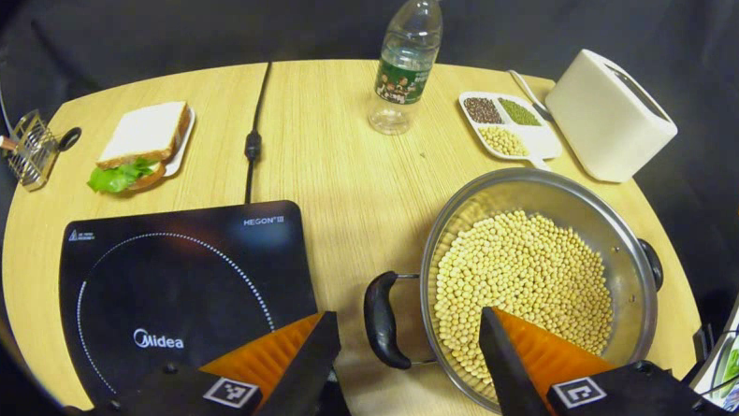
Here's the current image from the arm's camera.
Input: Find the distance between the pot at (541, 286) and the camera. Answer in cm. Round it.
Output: 26 cm.
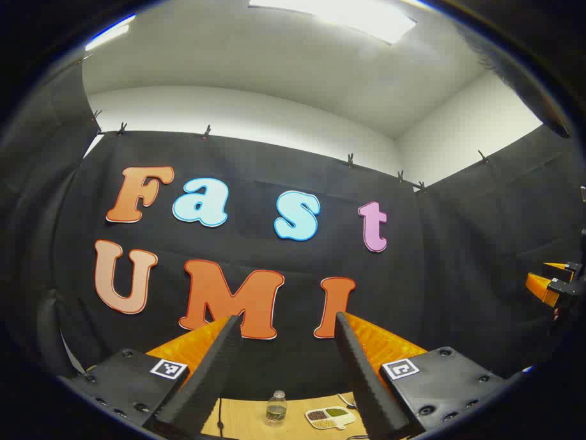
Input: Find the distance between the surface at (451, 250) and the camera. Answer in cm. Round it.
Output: 68 cm.
